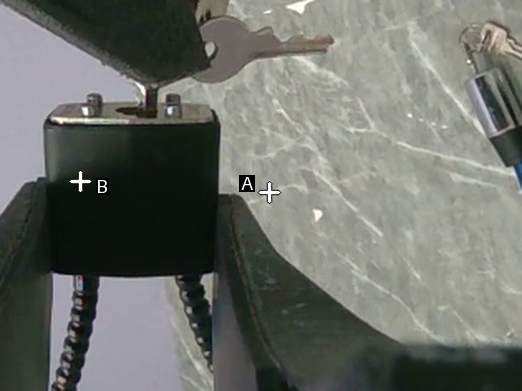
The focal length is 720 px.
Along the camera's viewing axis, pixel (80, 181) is 13cm out.
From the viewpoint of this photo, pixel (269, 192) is 68cm away.
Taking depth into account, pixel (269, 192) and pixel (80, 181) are 55cm apart.
